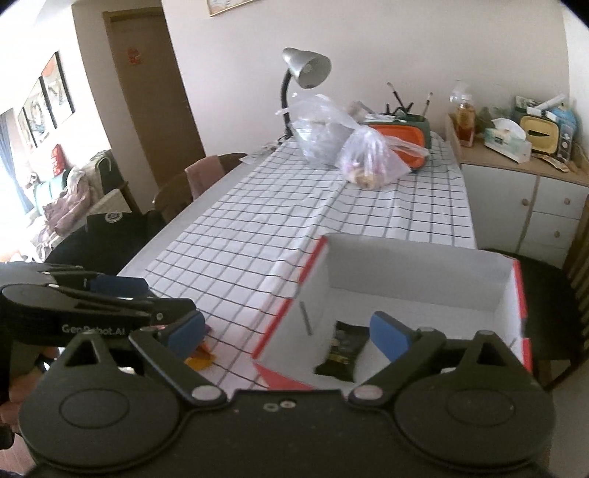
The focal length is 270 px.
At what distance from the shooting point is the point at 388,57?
811mm

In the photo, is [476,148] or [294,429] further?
[476,148]

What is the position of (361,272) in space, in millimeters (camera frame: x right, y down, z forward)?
(105, 32, 391)

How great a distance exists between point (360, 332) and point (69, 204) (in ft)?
7.330

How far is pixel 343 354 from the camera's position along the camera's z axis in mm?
310

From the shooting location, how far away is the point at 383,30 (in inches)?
29.23

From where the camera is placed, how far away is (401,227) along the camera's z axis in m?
0.525

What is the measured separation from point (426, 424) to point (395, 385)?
16 mm

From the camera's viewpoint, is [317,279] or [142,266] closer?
[317,279]

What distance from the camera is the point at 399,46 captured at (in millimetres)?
762

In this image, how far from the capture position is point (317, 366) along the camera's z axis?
0.329 meters

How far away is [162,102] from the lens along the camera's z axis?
2095 millimetres

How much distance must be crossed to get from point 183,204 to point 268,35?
0.822 meters

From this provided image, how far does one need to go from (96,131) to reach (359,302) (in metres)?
2.412

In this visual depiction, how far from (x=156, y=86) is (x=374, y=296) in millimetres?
2607

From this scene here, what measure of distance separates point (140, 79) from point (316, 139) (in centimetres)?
211.5

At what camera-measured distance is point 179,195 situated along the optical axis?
3.328 ft

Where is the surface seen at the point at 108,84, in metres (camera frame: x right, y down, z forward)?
(-1.485, -1.356, 1.555)

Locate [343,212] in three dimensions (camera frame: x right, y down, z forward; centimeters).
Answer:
(12.1, -8.7, 61.0)

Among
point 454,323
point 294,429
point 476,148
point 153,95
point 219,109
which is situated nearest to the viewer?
point 294,429

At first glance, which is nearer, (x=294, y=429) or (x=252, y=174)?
(x=294, y=429)

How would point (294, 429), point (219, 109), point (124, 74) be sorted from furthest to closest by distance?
point (124, 74), point (219, 109), point (294, 429)

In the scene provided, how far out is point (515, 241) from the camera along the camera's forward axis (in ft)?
2.396
